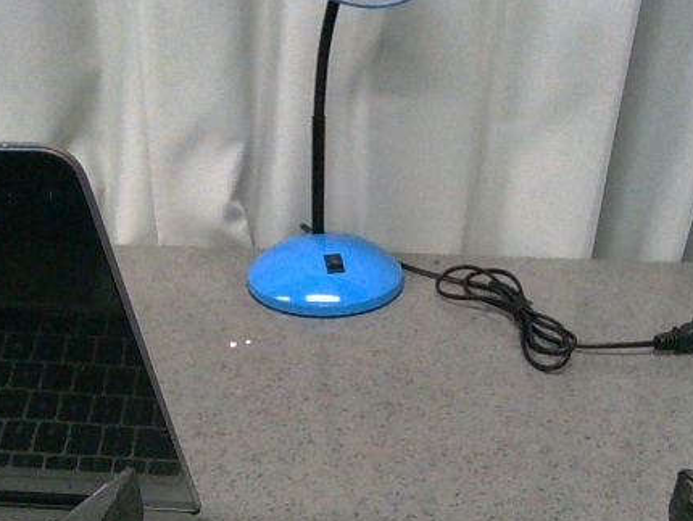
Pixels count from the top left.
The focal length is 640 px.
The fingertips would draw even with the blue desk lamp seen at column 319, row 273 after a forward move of 42.2 centimeters.
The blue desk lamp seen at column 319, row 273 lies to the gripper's left.
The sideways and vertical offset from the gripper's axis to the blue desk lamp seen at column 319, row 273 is 2.7 centimeters to the left and 15.2 centimeters down.
